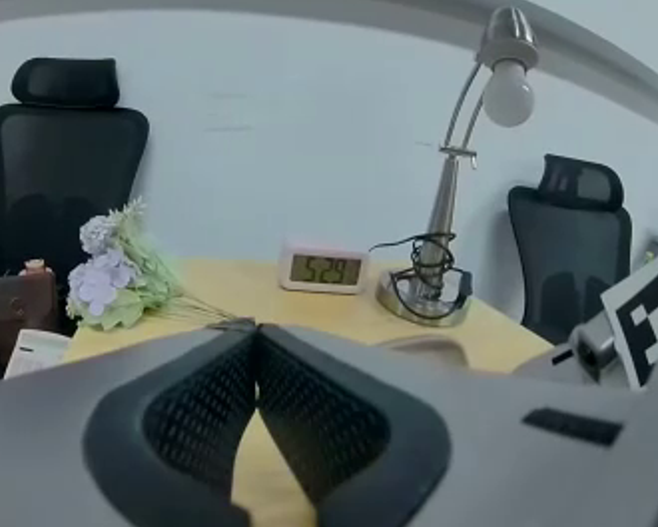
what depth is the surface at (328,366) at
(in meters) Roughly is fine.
0.08 meters.
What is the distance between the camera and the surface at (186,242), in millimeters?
876 millimeters.
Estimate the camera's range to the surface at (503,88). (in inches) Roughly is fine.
9 inches.
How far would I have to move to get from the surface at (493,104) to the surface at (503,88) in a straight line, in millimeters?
17 millimeters.
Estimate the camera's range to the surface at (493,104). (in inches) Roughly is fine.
9 inches.
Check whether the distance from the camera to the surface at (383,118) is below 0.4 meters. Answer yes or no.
No.
